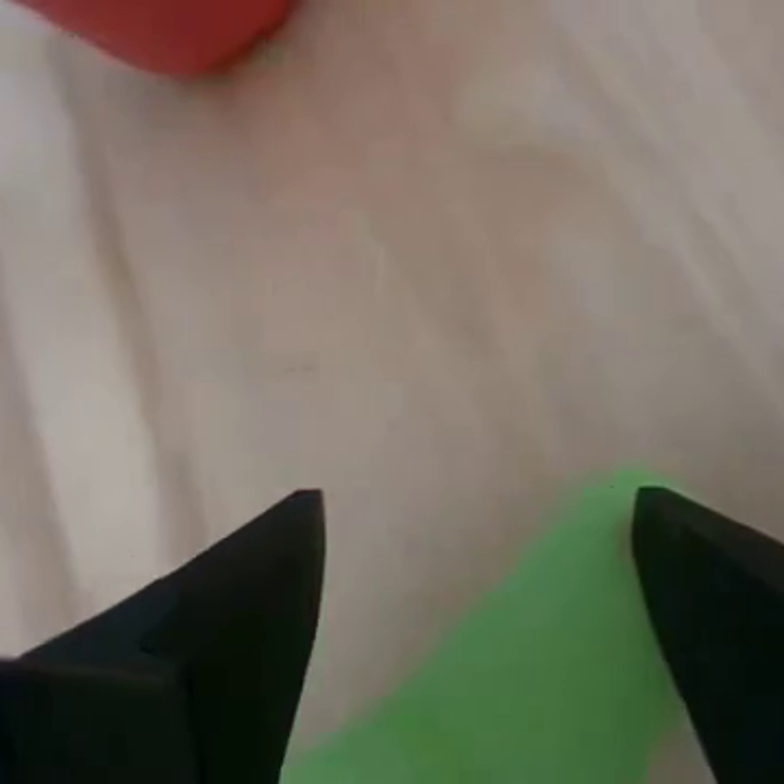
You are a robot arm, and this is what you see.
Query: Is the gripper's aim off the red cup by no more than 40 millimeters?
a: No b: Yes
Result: a
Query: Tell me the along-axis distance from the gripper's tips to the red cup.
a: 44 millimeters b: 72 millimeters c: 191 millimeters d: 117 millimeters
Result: b
